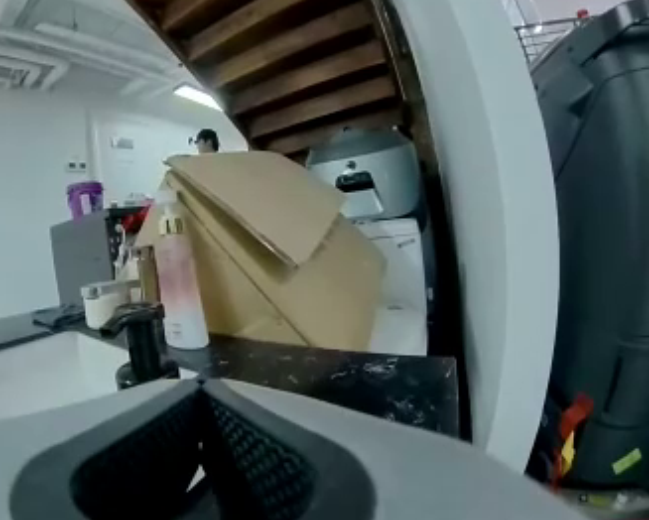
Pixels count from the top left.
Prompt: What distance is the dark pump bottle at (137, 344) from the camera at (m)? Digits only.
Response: 0.18

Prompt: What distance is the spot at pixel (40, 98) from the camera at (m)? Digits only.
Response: 1.58

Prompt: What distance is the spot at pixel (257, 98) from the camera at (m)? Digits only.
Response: 2.02

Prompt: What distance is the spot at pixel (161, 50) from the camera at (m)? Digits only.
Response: 2.06

